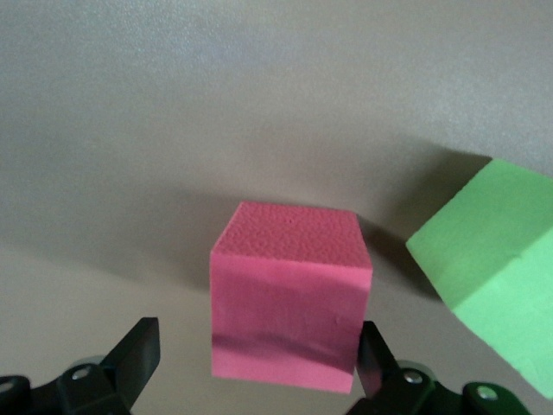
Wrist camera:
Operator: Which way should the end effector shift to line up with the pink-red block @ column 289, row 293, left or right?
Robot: Right
